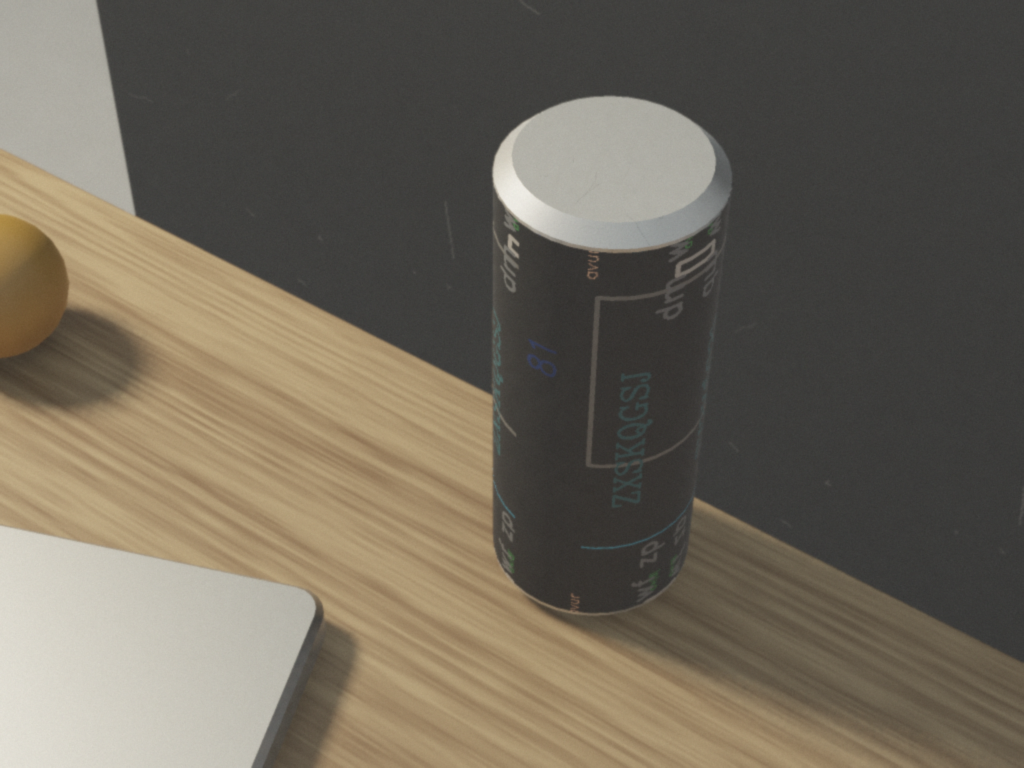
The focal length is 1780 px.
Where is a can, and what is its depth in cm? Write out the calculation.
Pixel: (602, 346)
Edges: (493, 356), (710, 356)
Span in the image = 710 - 493 = 217 px
True span ≈ 5.1 cm
Distance from the camera = focal length × true span / span in the image = 1780 × 5.1 / 217 = 41.8 cm
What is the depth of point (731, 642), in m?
0.464
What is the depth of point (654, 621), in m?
0.468
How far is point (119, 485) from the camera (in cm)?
50.1
